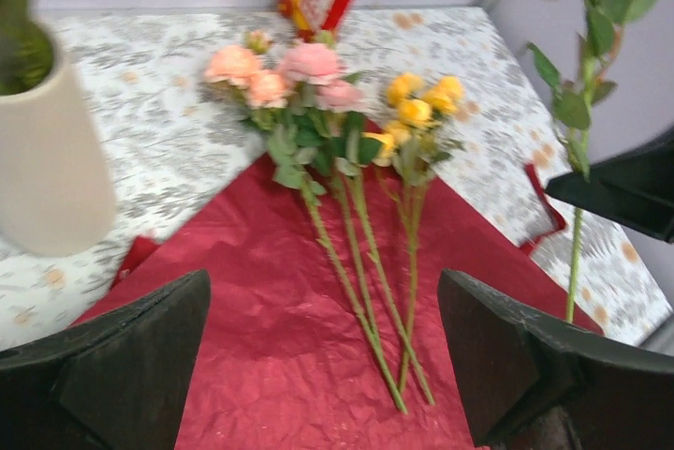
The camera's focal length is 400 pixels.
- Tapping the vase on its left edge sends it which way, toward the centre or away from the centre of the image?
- toward the centre
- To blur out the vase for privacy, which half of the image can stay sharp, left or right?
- right
